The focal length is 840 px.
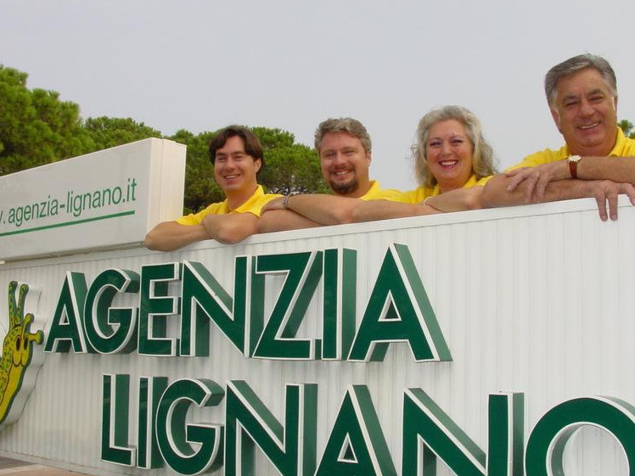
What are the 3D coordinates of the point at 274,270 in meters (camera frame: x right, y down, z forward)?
(-0.15, 0.11, 2.98)

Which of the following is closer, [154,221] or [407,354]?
[407,354]

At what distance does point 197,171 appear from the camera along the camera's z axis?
3015 centimetres

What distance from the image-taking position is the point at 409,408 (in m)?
2.54

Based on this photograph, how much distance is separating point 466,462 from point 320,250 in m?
0.87

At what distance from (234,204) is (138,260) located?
0.48m

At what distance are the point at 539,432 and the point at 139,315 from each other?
6.19 ft

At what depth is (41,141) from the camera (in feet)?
83.1

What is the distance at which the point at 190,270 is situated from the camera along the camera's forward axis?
130 inches

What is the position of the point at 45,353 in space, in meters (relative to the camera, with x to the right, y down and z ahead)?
(-1.33, 0.56, 4.11)

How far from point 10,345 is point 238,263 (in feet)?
5.84

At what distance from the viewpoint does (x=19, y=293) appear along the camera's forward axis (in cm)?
428

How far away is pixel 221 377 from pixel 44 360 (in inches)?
52.7

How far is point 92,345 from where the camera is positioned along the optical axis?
3.75 m

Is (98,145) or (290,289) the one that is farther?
(98,145)

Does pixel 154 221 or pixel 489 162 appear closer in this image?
pixel 489 162

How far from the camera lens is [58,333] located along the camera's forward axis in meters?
3.98

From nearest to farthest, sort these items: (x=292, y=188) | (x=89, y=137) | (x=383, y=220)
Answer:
(x=383, y=220)
(x=89, y=137)
(x=292, y=188)

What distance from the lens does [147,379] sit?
3.47 m

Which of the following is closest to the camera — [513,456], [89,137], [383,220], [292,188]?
[513,456]

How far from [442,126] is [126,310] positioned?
1.58m

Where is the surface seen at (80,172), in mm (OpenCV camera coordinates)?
(-1118, -308, 3978)

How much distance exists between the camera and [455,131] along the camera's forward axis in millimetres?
2952
